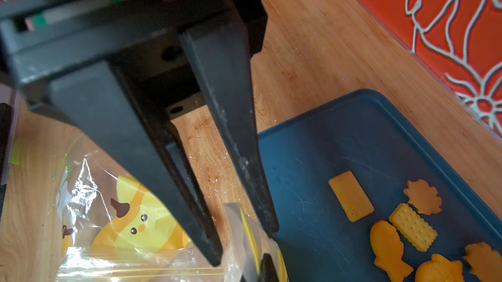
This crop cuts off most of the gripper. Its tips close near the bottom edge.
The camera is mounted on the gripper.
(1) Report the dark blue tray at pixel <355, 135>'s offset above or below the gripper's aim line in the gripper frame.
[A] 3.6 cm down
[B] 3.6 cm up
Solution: [A]
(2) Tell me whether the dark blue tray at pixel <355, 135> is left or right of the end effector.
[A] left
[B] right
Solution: [B]
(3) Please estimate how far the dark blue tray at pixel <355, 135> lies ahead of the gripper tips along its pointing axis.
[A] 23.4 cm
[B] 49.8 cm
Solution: [A]
